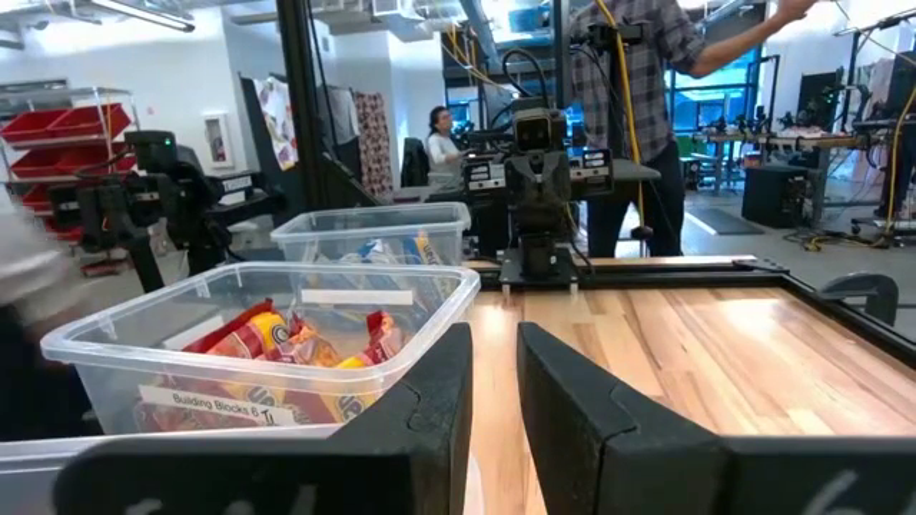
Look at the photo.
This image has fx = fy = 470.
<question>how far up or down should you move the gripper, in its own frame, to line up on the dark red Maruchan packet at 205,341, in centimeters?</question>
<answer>12.4 down</answer>
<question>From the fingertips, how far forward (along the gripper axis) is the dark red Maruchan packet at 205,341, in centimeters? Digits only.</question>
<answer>21.1</answer>
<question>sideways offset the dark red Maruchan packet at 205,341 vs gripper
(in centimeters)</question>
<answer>19.9 left</answer>
